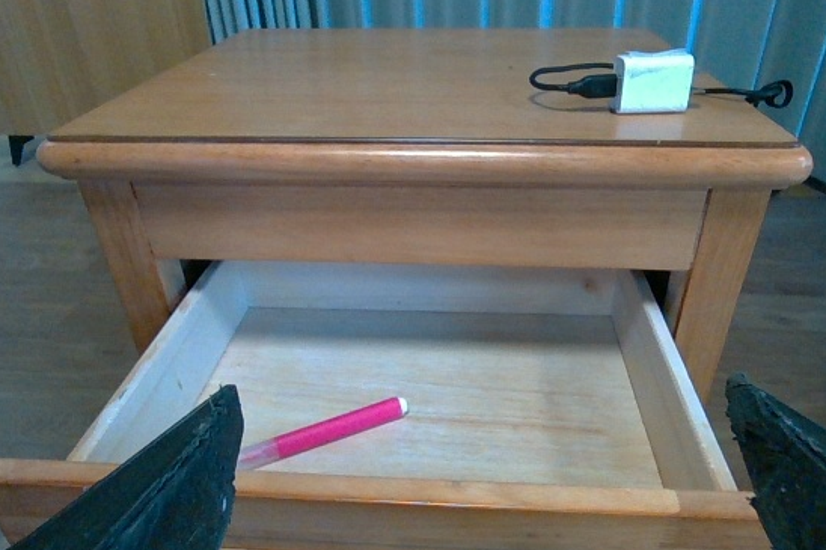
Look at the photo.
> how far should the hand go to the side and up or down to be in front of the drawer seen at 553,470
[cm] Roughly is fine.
7 cm right, 24 cm down
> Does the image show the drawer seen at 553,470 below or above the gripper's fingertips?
Below
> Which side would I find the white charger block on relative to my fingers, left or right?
Right
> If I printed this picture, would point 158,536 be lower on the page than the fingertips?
Yes
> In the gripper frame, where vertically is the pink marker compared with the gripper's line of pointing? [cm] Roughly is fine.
24 cm down
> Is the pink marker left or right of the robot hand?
Left
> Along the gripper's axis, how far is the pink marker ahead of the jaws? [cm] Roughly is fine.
About 22 cm
